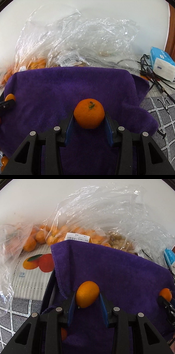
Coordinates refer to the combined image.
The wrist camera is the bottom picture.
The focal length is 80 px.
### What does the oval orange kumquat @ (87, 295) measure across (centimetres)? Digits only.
4.0

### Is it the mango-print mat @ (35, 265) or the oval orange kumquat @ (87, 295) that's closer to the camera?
oval orange kumquat

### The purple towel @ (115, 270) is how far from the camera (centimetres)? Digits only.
17.1

